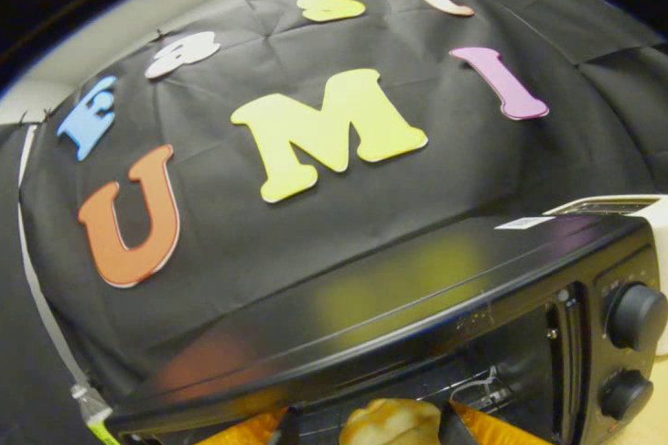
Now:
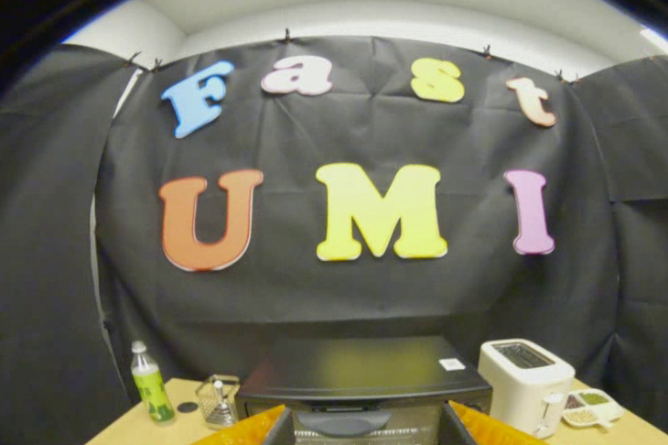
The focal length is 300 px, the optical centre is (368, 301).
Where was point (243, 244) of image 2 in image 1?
[175, 226]
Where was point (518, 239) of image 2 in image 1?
[504, 106]
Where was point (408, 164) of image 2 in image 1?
[335, 73]
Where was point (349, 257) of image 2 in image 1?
[305, 186]
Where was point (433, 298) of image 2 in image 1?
[442, 200]
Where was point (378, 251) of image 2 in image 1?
[339, 165]
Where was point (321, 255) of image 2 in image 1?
[269, 197]
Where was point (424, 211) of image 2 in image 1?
[376, 107]
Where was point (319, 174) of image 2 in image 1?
[235, 117]
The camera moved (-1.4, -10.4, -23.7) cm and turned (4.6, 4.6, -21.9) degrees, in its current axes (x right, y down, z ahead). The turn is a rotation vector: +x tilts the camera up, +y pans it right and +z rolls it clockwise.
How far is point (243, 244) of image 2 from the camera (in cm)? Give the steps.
Same point in image 1: (175, 226)
Lens distortion: too large to triangulate
Depth ≈ 71.1 cm
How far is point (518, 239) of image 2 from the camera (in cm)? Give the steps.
Same point in image 1: (504, 106)
Lens distortion: too large to triangulate
Depth ≈ 78.1 cm
